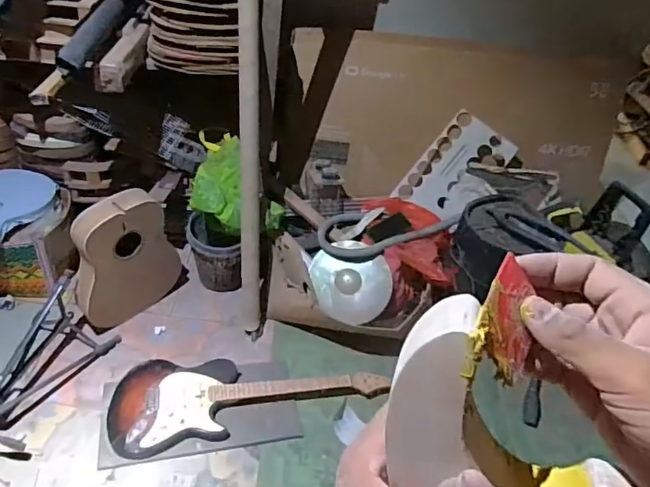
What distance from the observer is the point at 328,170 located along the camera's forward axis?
2.02m

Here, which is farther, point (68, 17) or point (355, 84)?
point (355, 84)

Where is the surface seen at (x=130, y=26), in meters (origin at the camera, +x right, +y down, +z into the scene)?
(-0.643, -0.723, 1.531)

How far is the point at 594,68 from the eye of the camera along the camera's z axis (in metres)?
2.04

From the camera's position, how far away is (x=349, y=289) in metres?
1.77

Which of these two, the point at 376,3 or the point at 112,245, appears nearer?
the point at 112,245

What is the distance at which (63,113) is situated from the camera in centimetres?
173.0

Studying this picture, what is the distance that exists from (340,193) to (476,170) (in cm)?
52.8

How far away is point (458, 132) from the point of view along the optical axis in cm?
200.3

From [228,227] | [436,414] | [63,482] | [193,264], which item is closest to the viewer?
[436,414]

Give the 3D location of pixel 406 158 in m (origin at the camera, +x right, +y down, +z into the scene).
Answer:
(0.324, -0.355, 2.085)

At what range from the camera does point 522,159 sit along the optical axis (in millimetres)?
2141

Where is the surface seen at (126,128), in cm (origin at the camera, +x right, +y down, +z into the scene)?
(-78.5, -46.0, 186.3)

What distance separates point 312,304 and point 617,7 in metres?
1.56

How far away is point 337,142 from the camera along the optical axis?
6.694 feet

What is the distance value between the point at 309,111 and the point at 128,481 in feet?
4.69

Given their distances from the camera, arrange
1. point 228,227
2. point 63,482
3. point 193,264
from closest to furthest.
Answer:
1. point 63,482
2. point 228,227
3. point 193,264

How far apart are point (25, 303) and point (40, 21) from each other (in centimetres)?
99.3

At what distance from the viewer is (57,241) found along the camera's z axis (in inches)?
67.69

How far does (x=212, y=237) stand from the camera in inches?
72.27

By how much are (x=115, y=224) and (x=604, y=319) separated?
147.5cm

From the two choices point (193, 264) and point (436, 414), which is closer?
point (436, 414)

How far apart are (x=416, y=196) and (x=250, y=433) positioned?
108.1 cm
